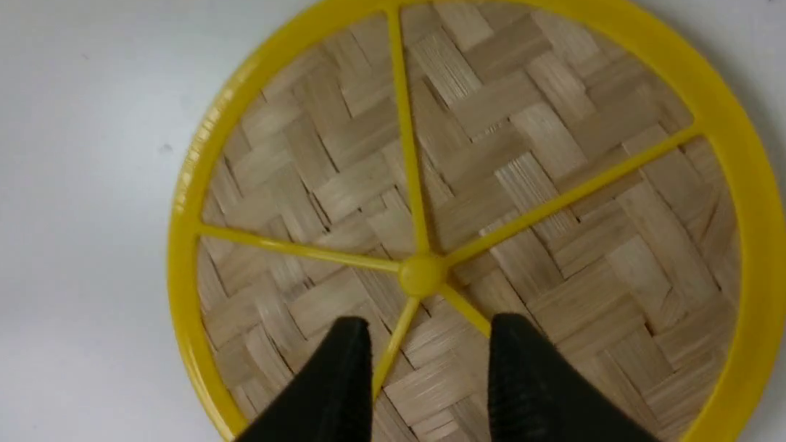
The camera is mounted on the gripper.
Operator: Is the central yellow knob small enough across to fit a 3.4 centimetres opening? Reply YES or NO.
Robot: YES
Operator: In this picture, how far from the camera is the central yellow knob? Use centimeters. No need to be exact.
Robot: Roughly 21 centimetres.
